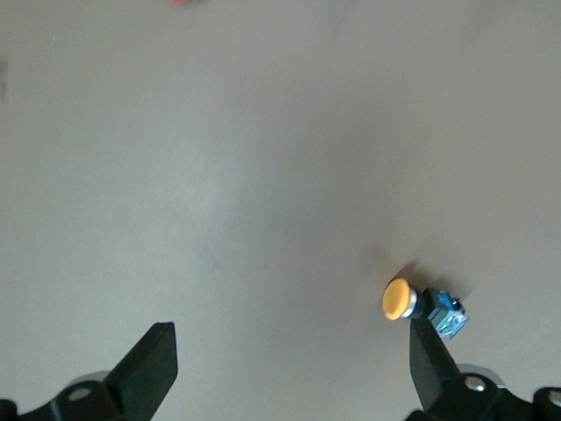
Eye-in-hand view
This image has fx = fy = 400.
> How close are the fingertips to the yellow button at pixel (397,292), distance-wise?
roughly 23.2 centimeters
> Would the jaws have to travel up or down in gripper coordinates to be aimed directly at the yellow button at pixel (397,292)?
down
